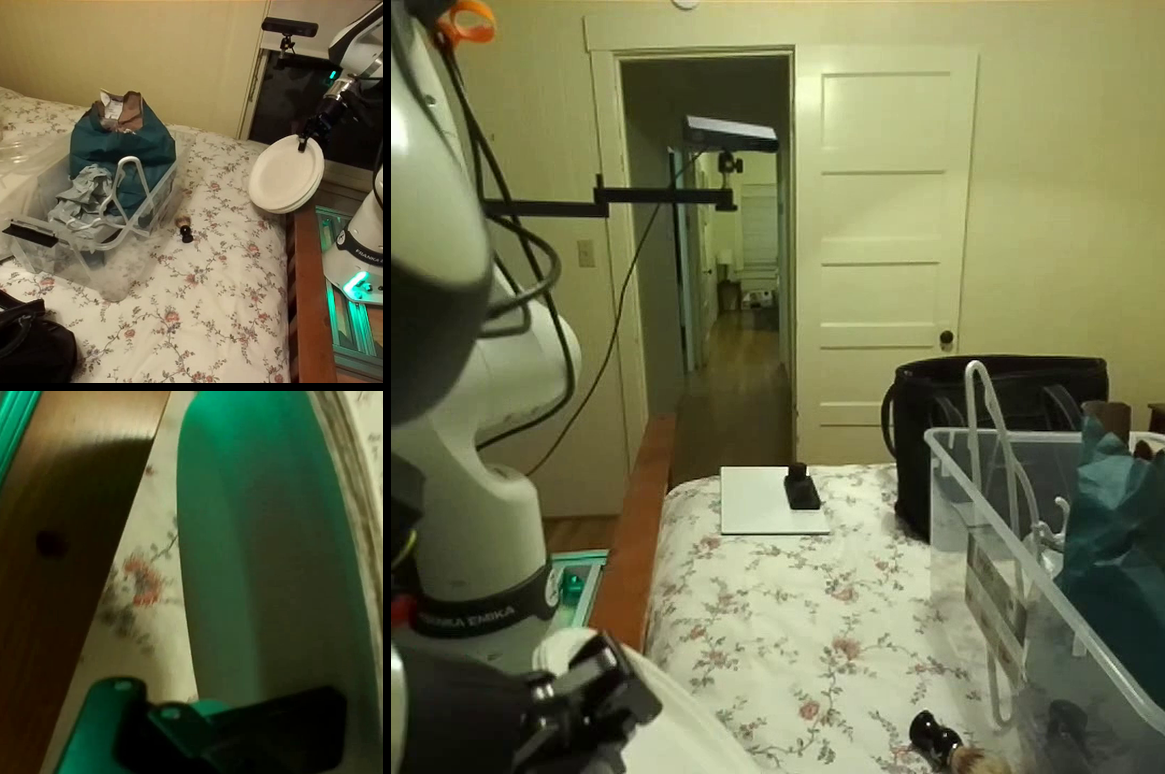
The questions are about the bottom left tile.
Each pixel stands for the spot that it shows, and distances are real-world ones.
Operator: What's the spatial distance between point [151, 416] and point [201, 726]?
Robot: 0.242 metres
Operator: Estimate the real-world distance between point [296, 757] and point [285, 644].
Robot: 0.057 metres
Operator: In this image, is point [201, 726] over 0.059 metres away from the camera? True or false?
Robot: true
Operator: Tell me if point [151, 416] is nearer to the camera than 0.5 metres. True or false?
Robot: true
Operator: depth from camera for point [78, 685]
Robot: 0.383 metres
